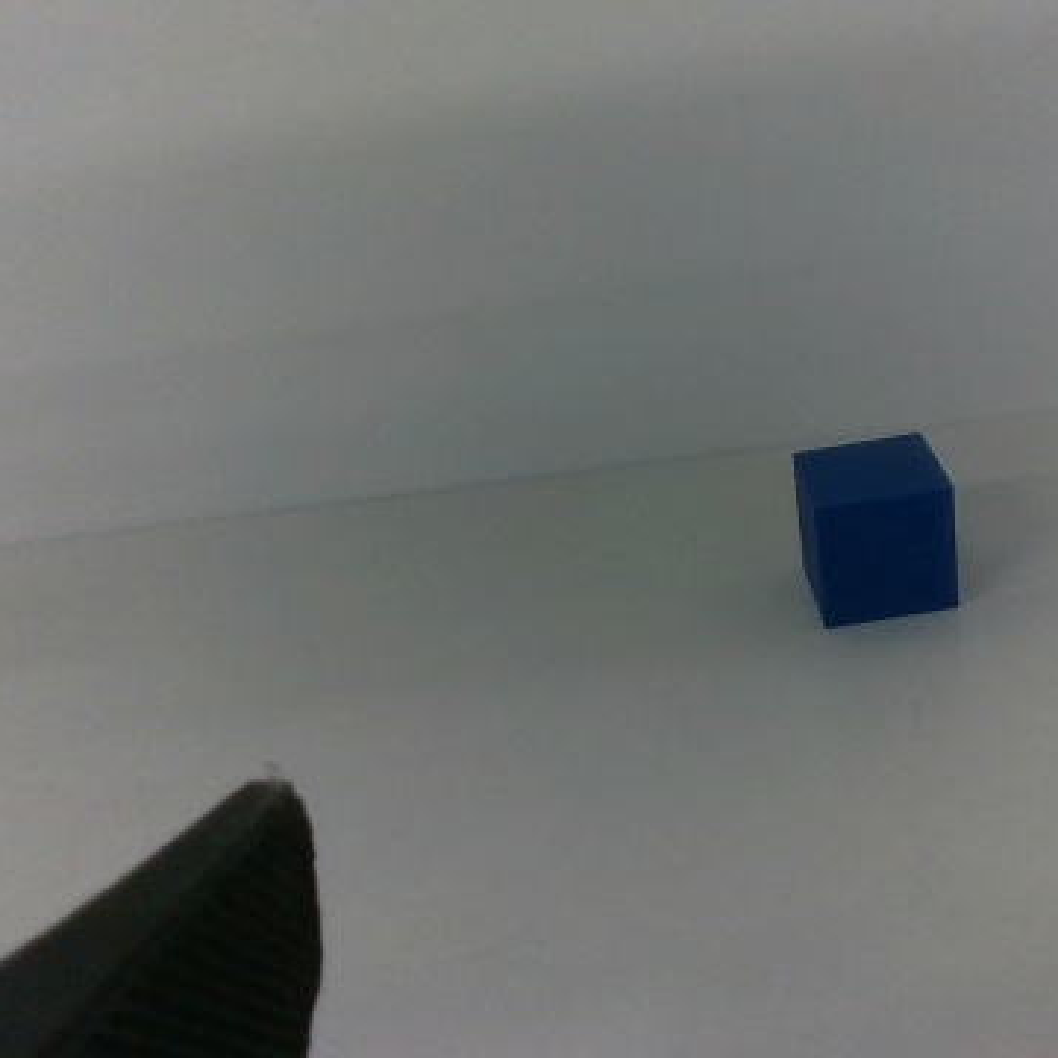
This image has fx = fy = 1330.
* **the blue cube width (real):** 0.053m.
